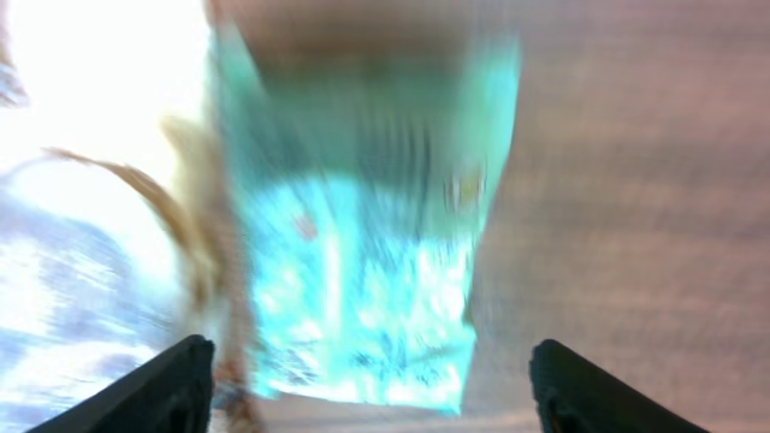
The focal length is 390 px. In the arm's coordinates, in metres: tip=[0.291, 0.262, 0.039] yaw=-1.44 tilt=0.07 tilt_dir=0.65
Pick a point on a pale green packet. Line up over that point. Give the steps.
Pale green packet: pixel (367, 142)
Where the gripper would land: (386, 266)
Offset right in the image ~ -0.006 m
Offset up in the image ~ 0.043 m
Image right, in the arm's axes = (cos(yaw), sin(yaw)) = (cos(-1.44), sin(-1.44)) = (0.130, -0.991)
Image up, in the arm's axes = (-sin(yaw), cos(yaw)) = (0.991, 0.130)
Move = offset right * image right + offset up * image up = -0.006 * (0.130, -0.991) + 0.043 * (0.991, 0.130) = (0.042, 0.012) m
Goal = tip + move = (0.291, 0.262) + (0.042, 0.012) = (0.333, 0.274) m
Distance to move = sqrt(0.042**2 + 0.012**2) = 0.044 m
Already lined up (within 0.02 m)? 0.044 >= 0.02, so no
